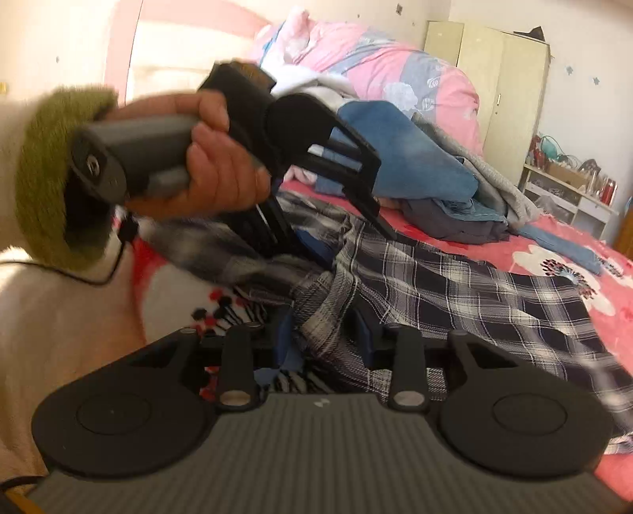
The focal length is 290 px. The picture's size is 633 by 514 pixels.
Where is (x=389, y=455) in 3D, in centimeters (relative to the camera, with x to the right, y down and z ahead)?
(1.2, 3.7, 4.1)

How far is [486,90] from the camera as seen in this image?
1756mm

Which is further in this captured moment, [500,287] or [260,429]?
[500,287]

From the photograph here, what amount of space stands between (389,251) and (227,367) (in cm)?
24.4

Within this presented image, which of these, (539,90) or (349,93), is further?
(539,90)

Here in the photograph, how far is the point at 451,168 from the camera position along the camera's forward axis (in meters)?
0.46

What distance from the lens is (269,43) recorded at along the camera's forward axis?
35.96 inches

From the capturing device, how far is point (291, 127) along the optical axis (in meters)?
0.19

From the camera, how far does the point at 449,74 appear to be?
0.87 m

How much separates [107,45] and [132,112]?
1.04m

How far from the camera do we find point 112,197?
0.10m

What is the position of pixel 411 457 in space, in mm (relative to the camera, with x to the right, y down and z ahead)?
(16, 37, 40)

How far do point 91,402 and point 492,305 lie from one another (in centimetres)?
29.0

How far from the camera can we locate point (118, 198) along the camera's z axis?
0.328 feet

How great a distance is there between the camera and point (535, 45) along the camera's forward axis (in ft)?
4.43

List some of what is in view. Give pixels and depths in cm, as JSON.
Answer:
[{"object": "bed", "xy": [495, 253], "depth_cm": 43.5}, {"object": "pink quilt", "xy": [388, 67], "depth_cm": 85.5}]

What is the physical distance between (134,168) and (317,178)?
0.42 meters

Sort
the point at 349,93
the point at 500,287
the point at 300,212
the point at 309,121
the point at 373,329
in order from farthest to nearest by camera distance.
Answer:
the point at 349,93 > the point at 300,212 > the point at 500,287 > the point at 309,121 > the point at 373,329
